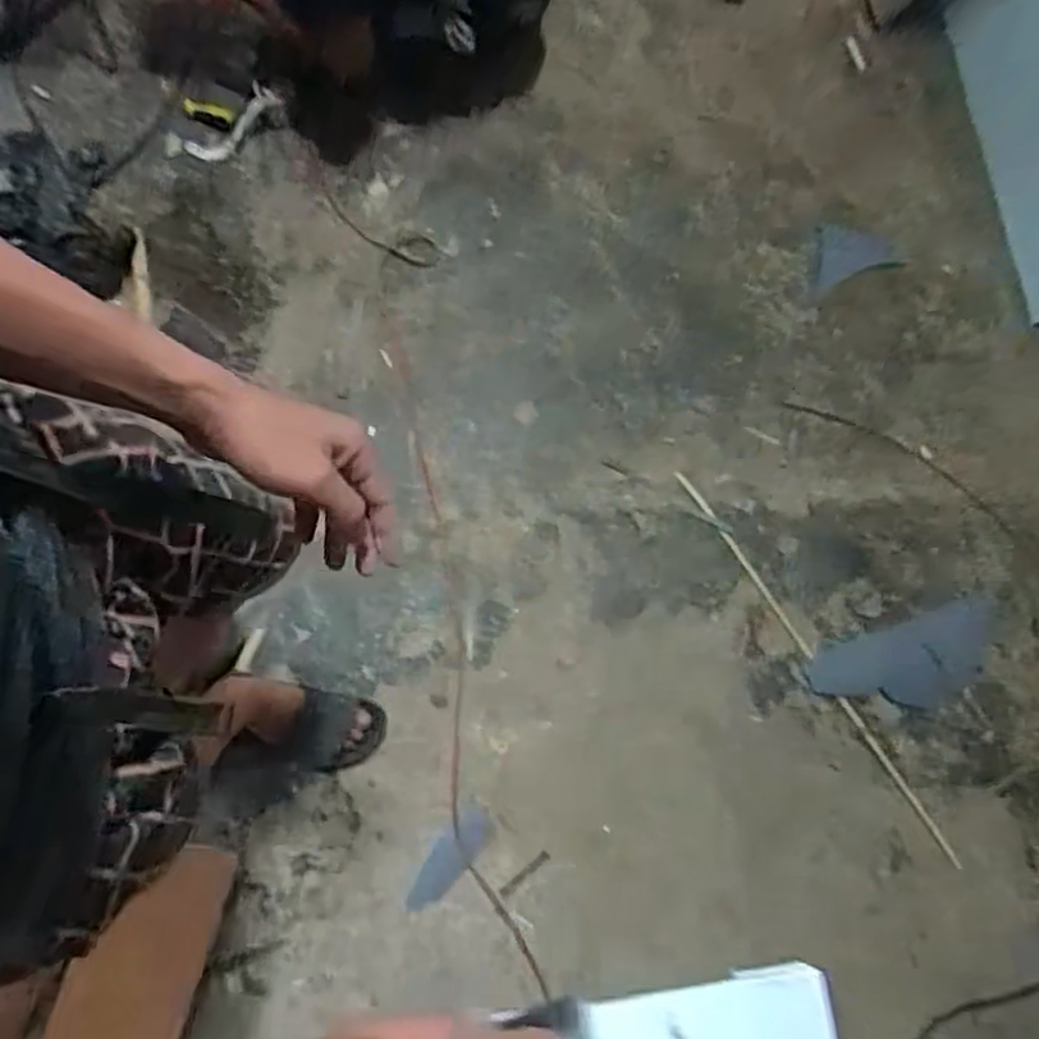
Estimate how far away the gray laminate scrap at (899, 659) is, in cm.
137.7
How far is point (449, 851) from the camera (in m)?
1.228
